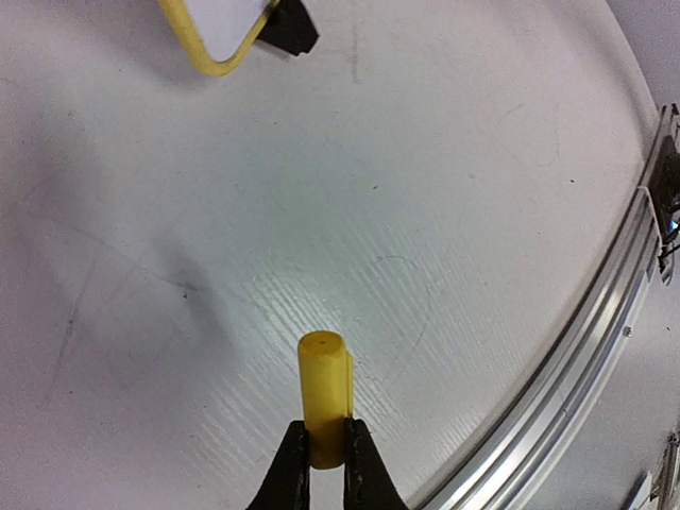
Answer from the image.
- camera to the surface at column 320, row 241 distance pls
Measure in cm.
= 17.1
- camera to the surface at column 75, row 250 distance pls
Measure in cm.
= 12.8
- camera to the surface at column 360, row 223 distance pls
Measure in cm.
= 17.9
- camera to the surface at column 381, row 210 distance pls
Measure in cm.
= 18.4
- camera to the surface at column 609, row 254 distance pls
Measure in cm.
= 28.6
